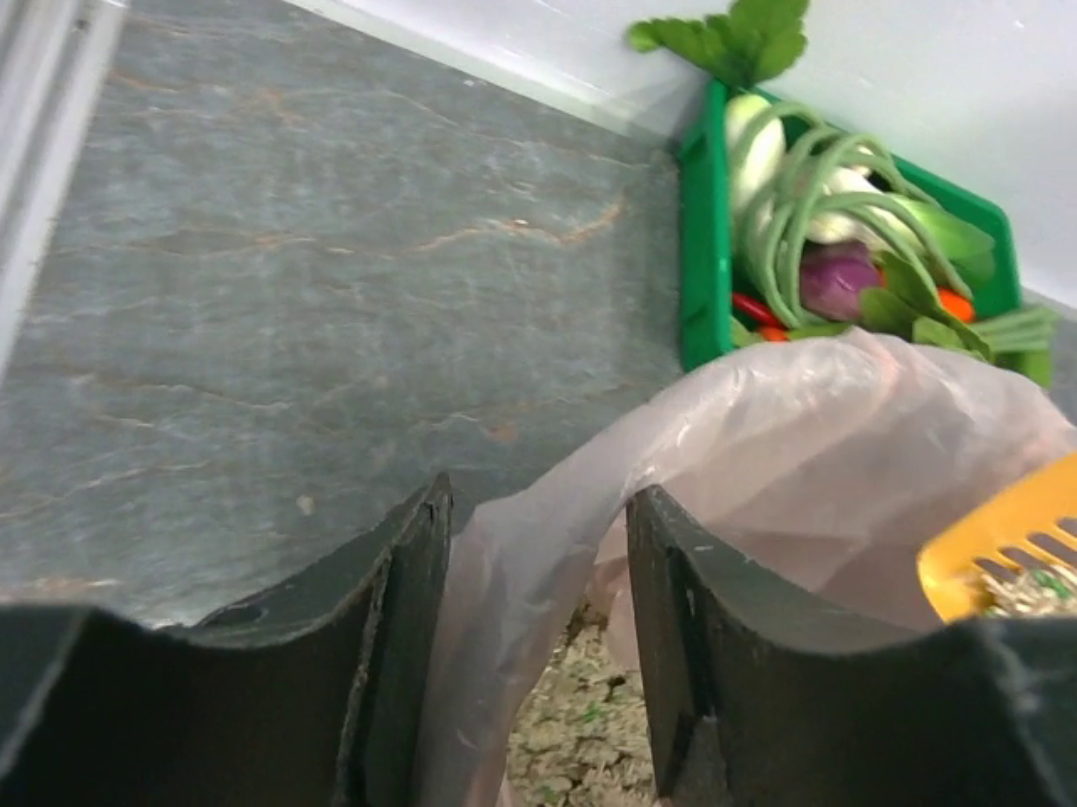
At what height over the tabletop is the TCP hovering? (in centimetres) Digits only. 24.8
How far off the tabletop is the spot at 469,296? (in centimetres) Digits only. 0.0
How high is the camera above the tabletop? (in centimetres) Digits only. 38.3
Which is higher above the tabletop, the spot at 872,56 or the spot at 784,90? spot at 872,56
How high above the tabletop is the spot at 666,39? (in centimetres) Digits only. 6.9
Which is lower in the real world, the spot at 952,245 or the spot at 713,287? spot at 713,287
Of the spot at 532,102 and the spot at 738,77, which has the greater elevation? spot at 738,77
